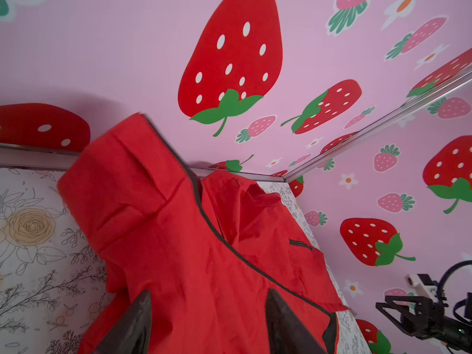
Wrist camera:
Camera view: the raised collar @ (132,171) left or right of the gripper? To grasp the raised collar @ (132,171), the jaws have to slide left.
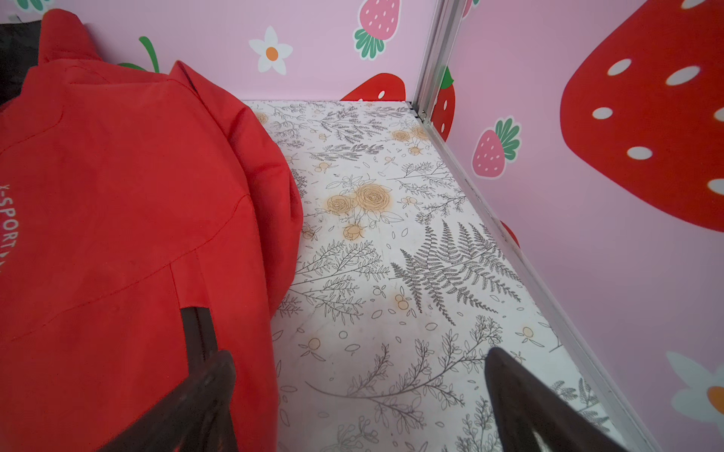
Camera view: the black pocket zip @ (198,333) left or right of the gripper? To grasp the black pocket zip @ (198,333), the jaws have to slide left.
